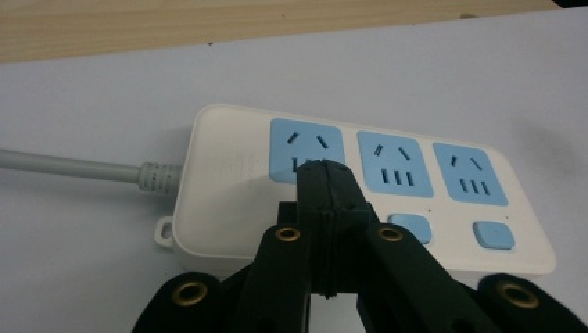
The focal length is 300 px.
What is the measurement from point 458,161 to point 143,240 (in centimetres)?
15.3

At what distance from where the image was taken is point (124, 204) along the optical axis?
132mm

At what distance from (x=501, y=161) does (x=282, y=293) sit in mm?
157

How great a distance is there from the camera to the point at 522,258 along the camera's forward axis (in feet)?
0.426

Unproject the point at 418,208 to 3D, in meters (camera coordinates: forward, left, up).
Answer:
(0.130, -0.054, -0.018)

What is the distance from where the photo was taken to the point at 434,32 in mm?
286

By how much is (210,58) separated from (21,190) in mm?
121

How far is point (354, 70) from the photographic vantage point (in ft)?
0.735

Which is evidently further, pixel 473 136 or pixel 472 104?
pixel 472 104

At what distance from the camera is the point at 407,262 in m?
0.062

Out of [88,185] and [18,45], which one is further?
[18,45]

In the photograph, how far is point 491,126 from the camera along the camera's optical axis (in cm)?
22.7

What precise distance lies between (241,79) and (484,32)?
275mm

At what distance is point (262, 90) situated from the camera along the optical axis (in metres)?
0.190

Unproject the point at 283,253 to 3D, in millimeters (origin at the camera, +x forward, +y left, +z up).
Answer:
(66, 2, -19)

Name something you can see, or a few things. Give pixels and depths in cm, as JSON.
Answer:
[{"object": "power strip", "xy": [444, 208], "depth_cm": 13.4}]

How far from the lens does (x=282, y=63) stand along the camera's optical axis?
20.9cm

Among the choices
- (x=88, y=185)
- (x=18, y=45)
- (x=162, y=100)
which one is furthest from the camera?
(x=18, y=45)
